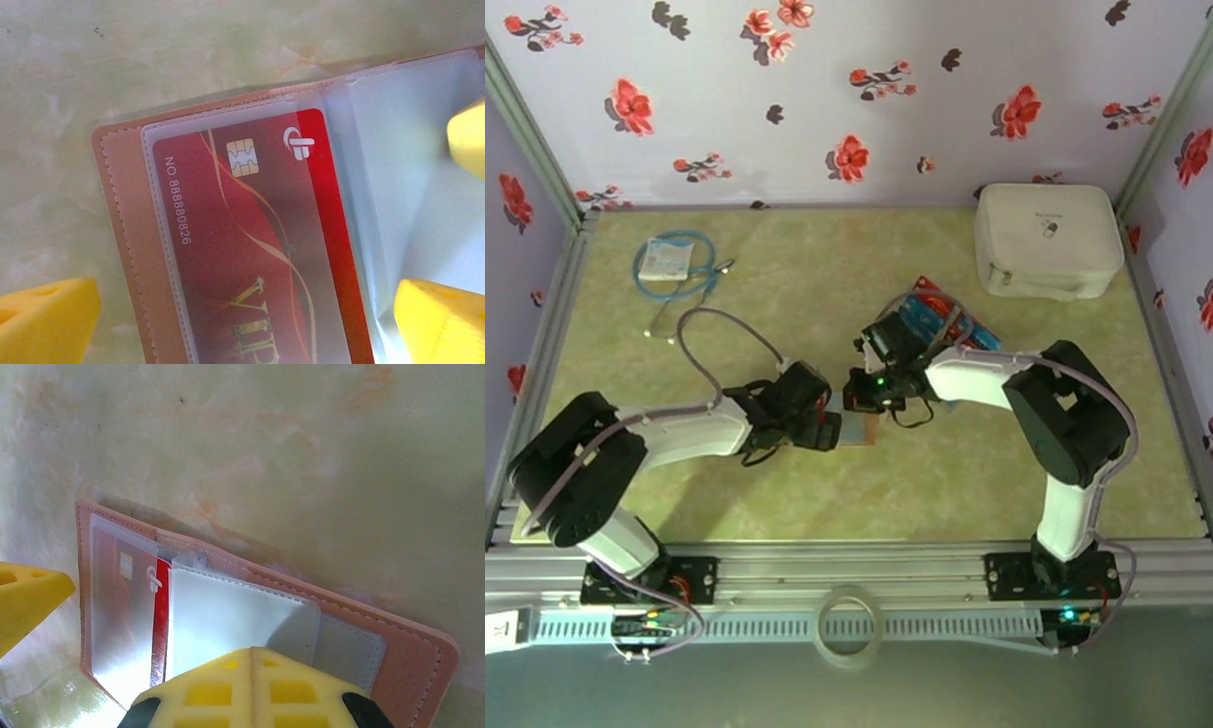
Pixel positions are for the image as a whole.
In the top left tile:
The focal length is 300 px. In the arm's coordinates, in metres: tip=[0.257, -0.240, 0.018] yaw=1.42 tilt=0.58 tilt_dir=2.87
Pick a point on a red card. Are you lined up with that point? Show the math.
Red card: at (250, 250)
Going straight down, the gripper lands at: (246, 275)
Gap right in the image: about 0.001 m
Gap up in the image: about 0.007 m
Image right, in the arm's axes = (cos(yaw), sin(yaw)) = (cos(1.42), sin(1.42)) = (0.150, 0.989)
Image up, in the arm's axes = (-sin(yaw), cos(yaw)) = (-0.989, 0.150)
Move = gap right * image right + gap up * image up = 0.001 * (0.150, 0.989) + 0.007 * (-0.989, 0.150) = (-0.007, 0.002) m
Target = tip + move = (0.257, -0.240) + (-0.007, 0.002) = (0.250, -0.238) m
Distance to move = sqrt((-0.007)^2 + 0.002^2) = 0.007 m
Lined up (within 0.02 m)? 0.007 < 0.02, so yes
